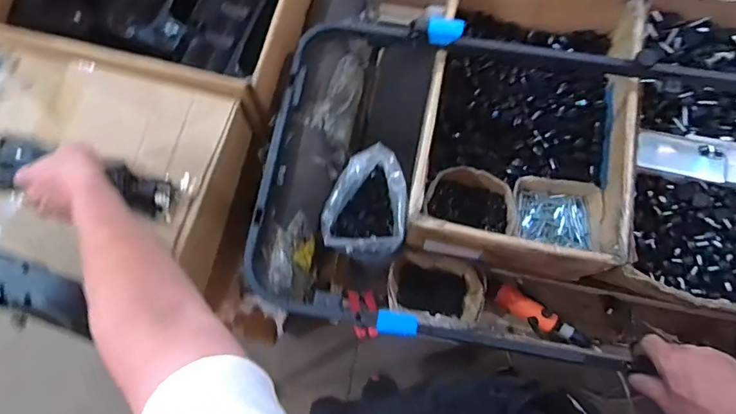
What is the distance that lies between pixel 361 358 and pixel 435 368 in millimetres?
225

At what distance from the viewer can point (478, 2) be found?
94.7 centimetres

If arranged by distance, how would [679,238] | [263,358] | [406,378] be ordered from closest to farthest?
1. [679,238]
2. [263,358]
3. [406,378]

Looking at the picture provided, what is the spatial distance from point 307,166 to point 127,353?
448 mm

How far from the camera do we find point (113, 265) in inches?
18.22

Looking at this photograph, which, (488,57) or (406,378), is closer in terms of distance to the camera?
(488,57)

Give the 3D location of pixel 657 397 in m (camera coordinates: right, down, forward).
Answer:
(0.339, 0.223, 0.574)

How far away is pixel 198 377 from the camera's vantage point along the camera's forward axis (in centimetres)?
35.1

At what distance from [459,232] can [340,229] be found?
0.212 metres

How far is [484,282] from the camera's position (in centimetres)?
87.5

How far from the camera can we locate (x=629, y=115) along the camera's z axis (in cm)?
81.4

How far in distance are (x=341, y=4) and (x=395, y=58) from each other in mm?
166

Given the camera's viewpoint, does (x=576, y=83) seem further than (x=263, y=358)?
No

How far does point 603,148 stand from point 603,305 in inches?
11.61

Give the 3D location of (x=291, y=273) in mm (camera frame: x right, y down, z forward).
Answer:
(-118, 103, 759)

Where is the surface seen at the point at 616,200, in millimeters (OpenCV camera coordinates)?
(406, -10, 801)

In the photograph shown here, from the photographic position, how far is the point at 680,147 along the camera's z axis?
0.878m

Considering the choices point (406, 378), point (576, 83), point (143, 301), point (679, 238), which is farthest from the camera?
point (406, 378)

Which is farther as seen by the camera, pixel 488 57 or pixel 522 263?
pixel 488 57

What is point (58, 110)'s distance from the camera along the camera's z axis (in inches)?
31.00

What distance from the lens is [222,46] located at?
2.958ft

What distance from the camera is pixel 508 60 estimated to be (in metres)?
1.005

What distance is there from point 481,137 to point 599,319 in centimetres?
41.0
